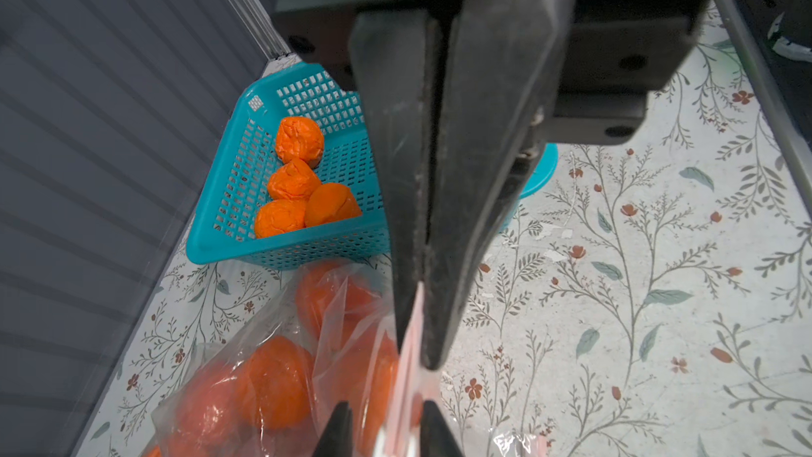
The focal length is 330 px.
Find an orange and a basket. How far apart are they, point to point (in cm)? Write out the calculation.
Orange: at (299, 140), depth ≈ 44.4 cm
Basket: at (299, 91), depth ≈ 45.4 cm
Gap in the image plane ≈ 6.6 cm
Depth gap = 45.4 - 44.4 = 1.0 cm
Straight-line distance = sqrt(gap in the image plane^2 + depth gap^2) = sqrt(6.6^2 + 1.0^2) = 6.7 cm
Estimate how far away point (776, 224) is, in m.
0.248
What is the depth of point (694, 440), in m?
0.211
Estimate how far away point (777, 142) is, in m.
0.274
